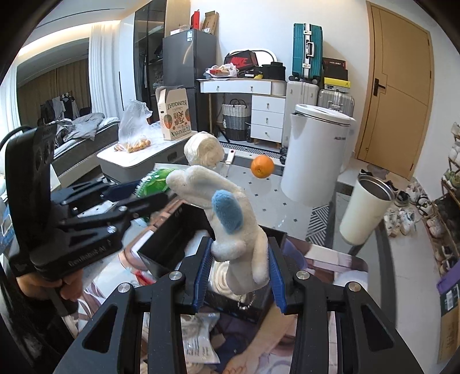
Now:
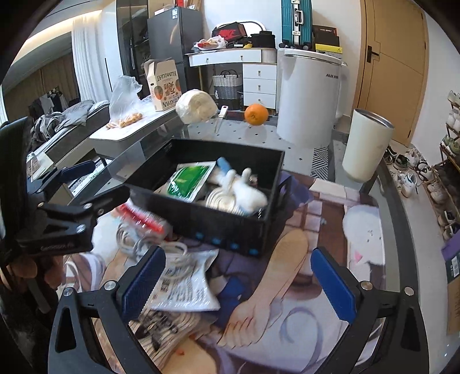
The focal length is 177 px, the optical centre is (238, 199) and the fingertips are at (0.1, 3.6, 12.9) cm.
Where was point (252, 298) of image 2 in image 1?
[245, 352]
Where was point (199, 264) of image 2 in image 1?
[204, 325]
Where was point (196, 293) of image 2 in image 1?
[202, 349]
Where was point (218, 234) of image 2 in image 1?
[221, 305]
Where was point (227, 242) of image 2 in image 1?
[228, 310]
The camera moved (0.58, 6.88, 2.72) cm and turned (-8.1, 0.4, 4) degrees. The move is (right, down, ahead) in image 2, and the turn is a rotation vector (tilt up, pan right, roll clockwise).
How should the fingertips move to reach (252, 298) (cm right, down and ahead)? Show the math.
Same point in image 1: (245, 352)
Lens distortion: too large to triangulate
Depth: about 16.2 cm
Right of the camera: about 1.5 cm
Down from the camera: about 10.2 cm
From the fingertips = (right, down, depth) - fingertips = (1.5, 10.2, 16.2) - (0.1, 3.6, 12.9) = (1.4, 6.6, 3.3) cm
Would the fingertips close on that exact spot? no
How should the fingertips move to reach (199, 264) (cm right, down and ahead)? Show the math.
Same point in image 1: (204, 325)
Lens distortion: too large to triangulate
Depth: about 17.0 cm
Right of the camera: about -4.0 cm
Down from the camera: about 6.7 cm
From the fingertips = (right, down, depth) - fingertips = (-4.0, 6.7, 17.0) - (0.1, 3.6, 12.9) = (-4.1, 3.1, 4.1) cm
Would the fingertips close on that exact spot? no
